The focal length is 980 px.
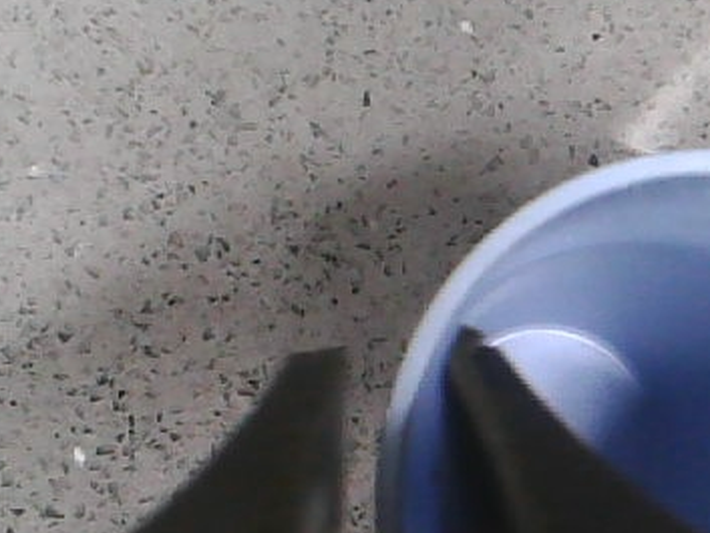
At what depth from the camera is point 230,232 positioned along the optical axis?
21.8 cm

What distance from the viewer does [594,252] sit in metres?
0.158

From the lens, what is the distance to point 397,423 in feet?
0.361

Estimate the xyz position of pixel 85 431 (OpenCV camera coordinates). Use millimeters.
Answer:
(-56, 34, 213)

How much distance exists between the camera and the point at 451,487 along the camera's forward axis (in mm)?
114

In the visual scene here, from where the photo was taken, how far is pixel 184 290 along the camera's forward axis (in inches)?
8.51

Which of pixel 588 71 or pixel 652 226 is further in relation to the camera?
pixel 588 71

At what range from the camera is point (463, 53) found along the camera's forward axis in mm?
223

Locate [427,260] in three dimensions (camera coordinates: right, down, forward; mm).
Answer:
(16, -1, 217)

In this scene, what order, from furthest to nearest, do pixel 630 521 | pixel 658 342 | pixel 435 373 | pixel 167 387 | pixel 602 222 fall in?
pixel 167 387, pixel 658 342, pixel 602 222, pixel 435 373, pixel 630 521

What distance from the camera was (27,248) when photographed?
0.217 m

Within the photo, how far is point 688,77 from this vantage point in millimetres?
222

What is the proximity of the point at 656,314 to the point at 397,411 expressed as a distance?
0.254 feet

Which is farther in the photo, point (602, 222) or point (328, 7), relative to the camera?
point (328, 7)

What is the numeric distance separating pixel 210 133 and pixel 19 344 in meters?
0.060

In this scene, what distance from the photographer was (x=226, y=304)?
0.216m

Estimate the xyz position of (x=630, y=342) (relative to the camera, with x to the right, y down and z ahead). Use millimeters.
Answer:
(52, 14, 185)

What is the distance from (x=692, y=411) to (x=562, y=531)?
106mm

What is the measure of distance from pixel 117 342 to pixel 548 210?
0.407 feet

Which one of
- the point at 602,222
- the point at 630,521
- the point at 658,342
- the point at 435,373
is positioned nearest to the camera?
the point at 630,521

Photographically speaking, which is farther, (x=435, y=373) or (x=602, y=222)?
(x=602, y=222)

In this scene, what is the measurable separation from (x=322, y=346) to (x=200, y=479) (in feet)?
0.411
